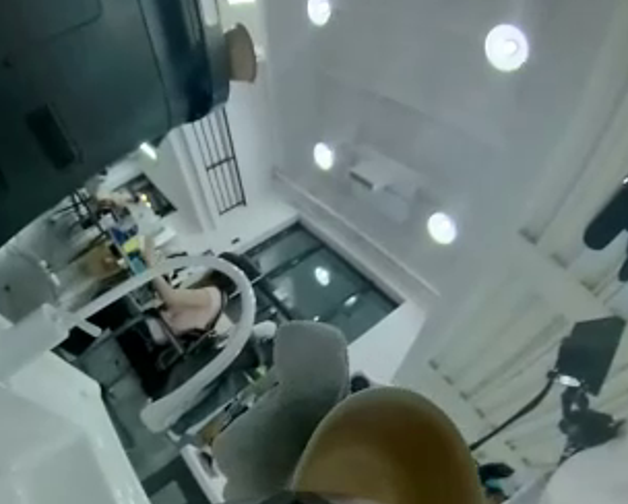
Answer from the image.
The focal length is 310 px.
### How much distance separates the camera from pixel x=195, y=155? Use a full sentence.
The range from the camera to pixel x=195, y=155 is 5.75 m.

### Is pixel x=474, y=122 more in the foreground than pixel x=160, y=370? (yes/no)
No

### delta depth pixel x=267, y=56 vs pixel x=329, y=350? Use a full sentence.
The additional distance from the camera to pixel x=267, y=56, beyond pixel x=329, y=350, is 5.38 m.

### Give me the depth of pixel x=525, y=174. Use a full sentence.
The camera is separated from pixel x=525, y=174 by 1.64 m.

